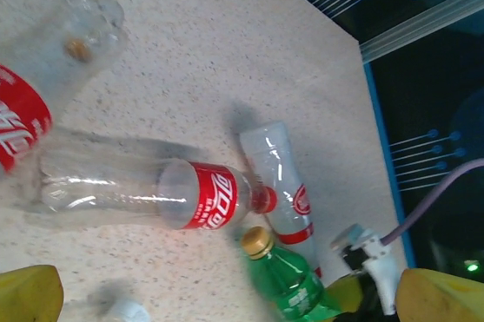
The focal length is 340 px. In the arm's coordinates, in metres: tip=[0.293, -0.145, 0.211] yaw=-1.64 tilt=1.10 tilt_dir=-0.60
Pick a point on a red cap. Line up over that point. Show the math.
Red cap: pixel (269, 199)
Going straight down, the gripper lands at: (23, 294)
Error right in the picture ≈ 0.206 m
Error up in the picture ≈ 0.100 m
Picture right, in the arm's axes = (cos(yaw), sin(yaw)) = (cos(-1.64), sin(-1.64)) = (-0.069, -0.998)
Picture up, in the arm's axes = (-sin(yaw), cos(yaw)) = (0.998, -0.069)
Move = error right × picture right + error up × picture up = 0.206 × (-0.069, -0.998) + 0.100 × (0.998, -0.069) = (0.086, -0.212) m
Target = tip + move = (0.293, -0.145) + (0.086, -0.212) = (0.379, -0.357) m
Length of the move = √(0.086² + (-0.212)²) = 0.229 m
Lined up before moving (within 0.02 m)? 0.229 ≥ 0.02, so no
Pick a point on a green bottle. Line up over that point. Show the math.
Green bottle: pixel (288, 289)
Going straight down, the gripper lands at: (23, 294)
Error right in the picture ≈ 0.230 m
Error up in the picture ≈ 0.011 m
Picture right, in the arm's axes = (cos(yaw), sin(yaw)) = (cos(-1.64), sin(-1.64)) = (-0.069, -0.998)
Picture up, in the arm's axes = (-sin(yaw), cos(yaw)) = (0.998, -0.069)
Move = error right × picture right + error up × picture up = 0.230 × (-0.069, -0.998) + 0.011 × (0.998, -0.069) = (-0.005, -0.230) m
Target = tip + move = (0.293, -0.145) + (-0.005, -0.230) = (0.288, -0.375) m
Length of the move = √((-0.005)² + (-0.230)²) = 0.230 m
Lined up before moving (within 0.02 m)? 0.230 ≥ 0.02, so no
